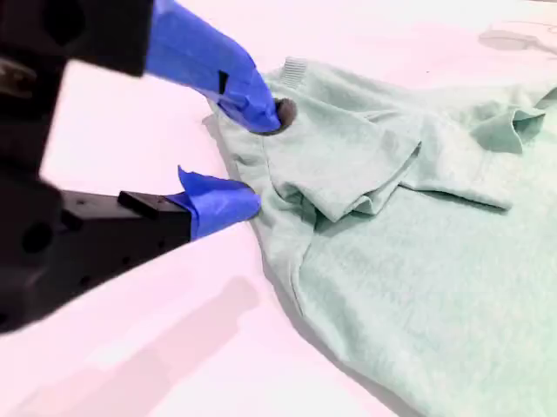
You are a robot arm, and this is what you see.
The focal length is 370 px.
- Tell me how far into the scene the ribbed collar located at (294, 70) sits, measured from the camera. Use a full sentence.
- The ribbed collar located at (294, 70) lies at roughly 8.4 in from the camera.
- Give me the depth of the shirt located at (418, 226). Use a full sentence.
- The range from the camera to the shirt located at (418, 226) is 5.7 in.
- Give the depth of the surface at (330, 287) relative to the camera. Use a full sentence.
- From where the picture was taken, the surface at (330, 287) is about 4.9 in away.
- What is the depth value of the surface at (374, 83)? Use a full sentence.
- In camera coordinates, the surface at (374, 83) has a depth of 8.2 in.
- How far away from the viewer does the surface at (285, 260) sit? Use a full sentence.
- The camera's distance to the surface at (285, 260) comes out to 5.2 in.
- Can you tell if the surface at (338, 206) is closer to the camera than the surface at (437, 375)?
- No.
